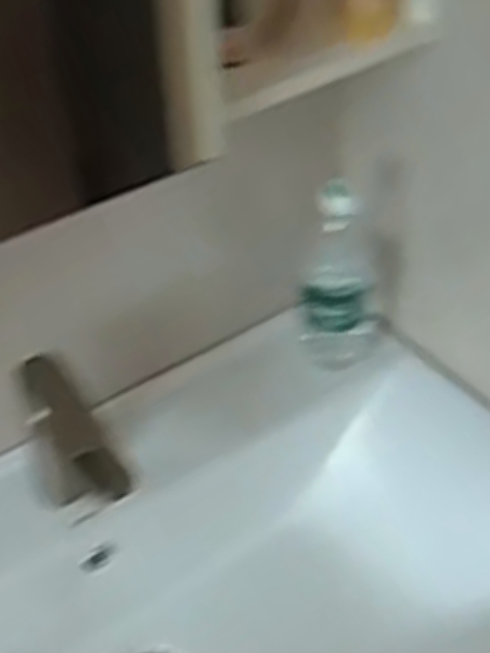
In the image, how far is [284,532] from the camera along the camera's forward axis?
1.09 meters

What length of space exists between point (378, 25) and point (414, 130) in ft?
0.51

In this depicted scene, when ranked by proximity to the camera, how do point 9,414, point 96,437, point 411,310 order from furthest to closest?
point 411,310, point 9,414, point 96,437

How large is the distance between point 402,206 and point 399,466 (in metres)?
0.26

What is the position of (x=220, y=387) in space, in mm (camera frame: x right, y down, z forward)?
(-24, 58, 1084)

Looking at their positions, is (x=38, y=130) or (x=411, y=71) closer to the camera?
(x=411, y=71)

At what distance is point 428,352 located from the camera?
1.18 metres

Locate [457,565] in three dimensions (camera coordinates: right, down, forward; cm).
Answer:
(20.9, 23.4, 110.6)

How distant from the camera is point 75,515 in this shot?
1.04 m

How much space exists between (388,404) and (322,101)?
30.3 cm

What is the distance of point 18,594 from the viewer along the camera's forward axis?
101.9 cm

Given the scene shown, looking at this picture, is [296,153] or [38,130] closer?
[296,153]

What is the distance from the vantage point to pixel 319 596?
109.6 cm

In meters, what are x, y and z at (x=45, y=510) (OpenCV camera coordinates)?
(-0.183, 0.169, 1.033)

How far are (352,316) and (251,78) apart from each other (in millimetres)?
278

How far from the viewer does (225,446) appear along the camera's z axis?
1083mm

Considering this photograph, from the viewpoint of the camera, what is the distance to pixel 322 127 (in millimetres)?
1095

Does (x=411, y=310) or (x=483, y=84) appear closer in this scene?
(x=483, y=84)

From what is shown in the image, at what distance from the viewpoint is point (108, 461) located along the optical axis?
0.94 metres

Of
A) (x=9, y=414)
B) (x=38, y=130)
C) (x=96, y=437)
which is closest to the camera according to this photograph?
(x=96, y=437)

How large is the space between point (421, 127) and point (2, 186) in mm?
920

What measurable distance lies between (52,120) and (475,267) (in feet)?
2.97

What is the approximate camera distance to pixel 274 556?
3.553 feet
